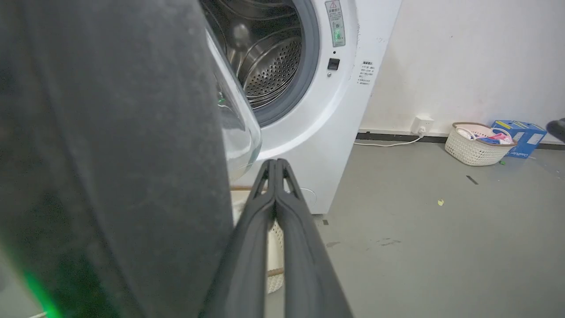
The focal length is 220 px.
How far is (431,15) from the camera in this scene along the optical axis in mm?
875

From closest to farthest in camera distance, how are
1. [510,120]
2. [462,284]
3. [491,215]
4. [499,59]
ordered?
[462,284] → [491,215] → [499,59] → [510,120]

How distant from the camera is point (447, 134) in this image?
1.235 m

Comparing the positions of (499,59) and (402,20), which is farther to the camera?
(499,59)

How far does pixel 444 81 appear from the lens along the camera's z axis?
1.053 m

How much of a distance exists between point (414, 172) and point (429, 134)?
0.378 m

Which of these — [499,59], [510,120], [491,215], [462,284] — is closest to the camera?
[462,284]

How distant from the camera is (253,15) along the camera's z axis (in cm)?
68.8

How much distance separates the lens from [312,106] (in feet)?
1.612

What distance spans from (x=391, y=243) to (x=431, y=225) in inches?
7.83

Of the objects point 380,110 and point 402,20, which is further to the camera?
point 380,110

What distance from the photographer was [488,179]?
101.0 cm

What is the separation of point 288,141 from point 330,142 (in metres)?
0.105

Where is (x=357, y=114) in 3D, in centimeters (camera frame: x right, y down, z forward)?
(17.7, -9.1, 49.4)

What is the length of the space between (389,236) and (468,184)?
60.2 cm

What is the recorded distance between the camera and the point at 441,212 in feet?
2.634

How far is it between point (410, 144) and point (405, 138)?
0.148 feet

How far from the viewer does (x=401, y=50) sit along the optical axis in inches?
37.15

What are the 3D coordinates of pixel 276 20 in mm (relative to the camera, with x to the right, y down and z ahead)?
(-14, -446, 708)

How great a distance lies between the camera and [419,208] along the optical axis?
809 mm

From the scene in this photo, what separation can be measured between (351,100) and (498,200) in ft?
3.147

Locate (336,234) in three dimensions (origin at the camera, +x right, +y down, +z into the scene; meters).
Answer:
(0.173, 0.254, 0.674)
